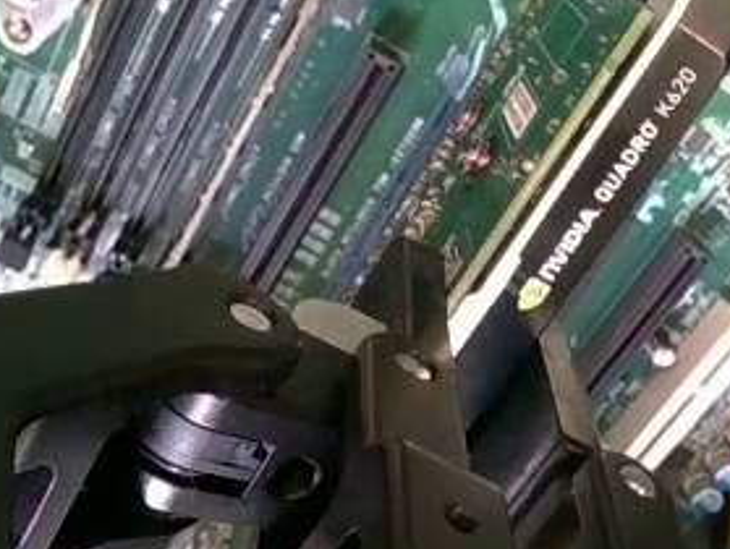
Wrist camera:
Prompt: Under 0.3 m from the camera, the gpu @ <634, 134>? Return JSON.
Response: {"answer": true}

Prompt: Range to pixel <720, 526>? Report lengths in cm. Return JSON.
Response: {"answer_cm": 26.1}

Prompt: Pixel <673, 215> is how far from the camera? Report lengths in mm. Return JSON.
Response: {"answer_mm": 234}

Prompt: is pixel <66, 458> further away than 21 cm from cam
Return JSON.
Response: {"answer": false}

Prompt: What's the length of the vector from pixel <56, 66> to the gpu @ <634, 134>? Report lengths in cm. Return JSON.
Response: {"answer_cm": 14.0}

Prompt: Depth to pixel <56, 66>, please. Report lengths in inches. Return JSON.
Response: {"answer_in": 8.9}

